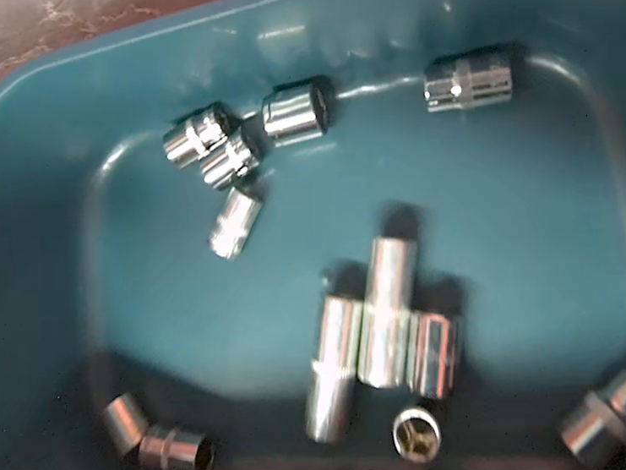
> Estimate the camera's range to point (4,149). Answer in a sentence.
It's 21.1 centimetres away.
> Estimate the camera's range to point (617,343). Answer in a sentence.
It's 19.2 centimetres away.
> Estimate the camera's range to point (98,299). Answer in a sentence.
It's 25.4 centimetres away.
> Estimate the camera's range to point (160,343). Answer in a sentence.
It's 24.6 centimetres away.
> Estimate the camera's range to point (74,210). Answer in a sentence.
It's 25.0 centimetres away.
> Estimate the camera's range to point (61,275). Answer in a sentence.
It's 24.2 centimetres away.
